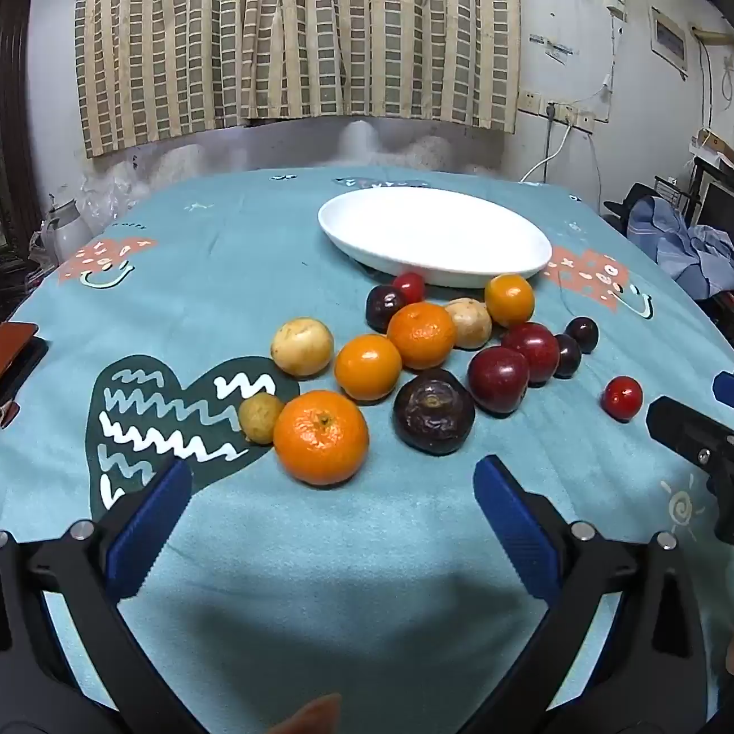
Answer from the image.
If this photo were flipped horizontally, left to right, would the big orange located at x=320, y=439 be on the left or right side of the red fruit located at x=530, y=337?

right

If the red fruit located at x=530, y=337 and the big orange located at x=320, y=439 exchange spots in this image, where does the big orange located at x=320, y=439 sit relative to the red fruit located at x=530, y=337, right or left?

right

